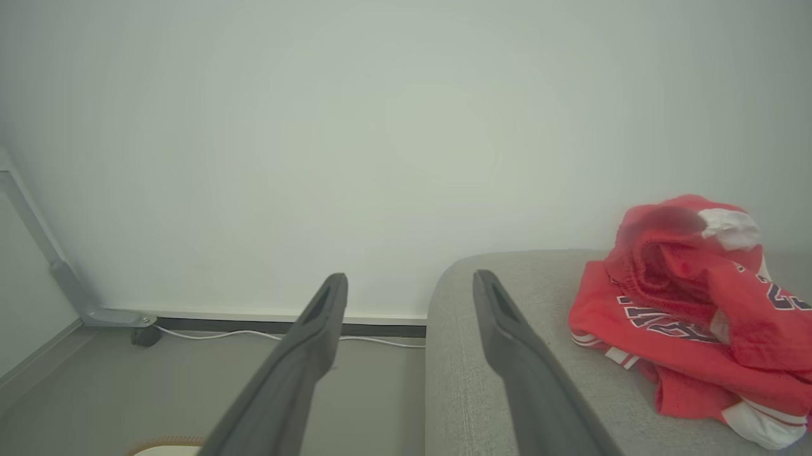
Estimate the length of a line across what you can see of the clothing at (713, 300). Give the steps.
Physical size ≈ 17.4 cm
Opposite edges: (675, 416), (743, 210)
Size in pixels = √((743 - 675)² + (416 - 210)²) = 217 px
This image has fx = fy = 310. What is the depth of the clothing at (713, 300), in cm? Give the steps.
Distance from the camera = focal length · physical size / size in pixels = 310 · 17.4 / 217 = 24.9 cm
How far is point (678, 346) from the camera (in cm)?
24.1
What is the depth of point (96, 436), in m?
0.612
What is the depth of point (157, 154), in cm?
63.8
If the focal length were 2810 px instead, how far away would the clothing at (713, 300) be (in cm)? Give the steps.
Distance from the camera = focal length · physical size / size in pixels = 2810 · 17.4 / 217 = 225.3 cm
